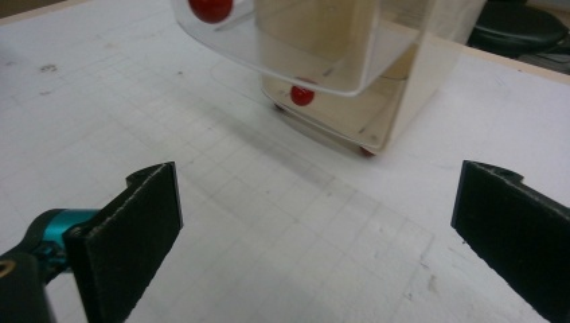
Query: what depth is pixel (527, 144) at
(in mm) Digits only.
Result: 248
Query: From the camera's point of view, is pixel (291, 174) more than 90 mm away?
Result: Yes.
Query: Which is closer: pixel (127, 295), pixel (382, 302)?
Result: pixel (127, 295)
